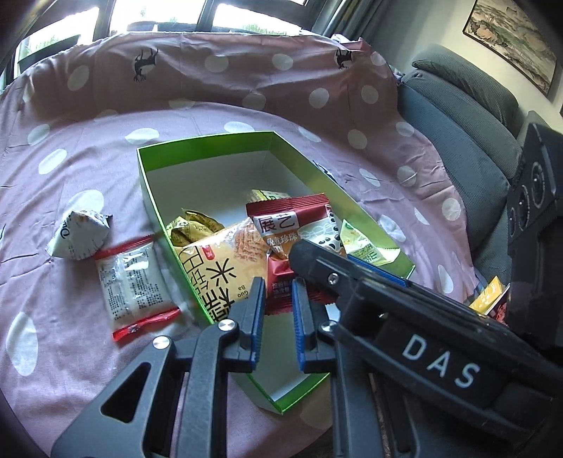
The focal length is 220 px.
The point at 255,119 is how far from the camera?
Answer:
That's 46.4 centimetres.
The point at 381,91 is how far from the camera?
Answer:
That's 57.5 centimetres.
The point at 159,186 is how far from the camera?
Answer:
That's 23.4 centimetres.
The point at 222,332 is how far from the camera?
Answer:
That's 7.3 centimetres.
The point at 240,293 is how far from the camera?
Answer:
That's 12.4 centimetres.
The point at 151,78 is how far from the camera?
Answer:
That's 35.9 centimetres.
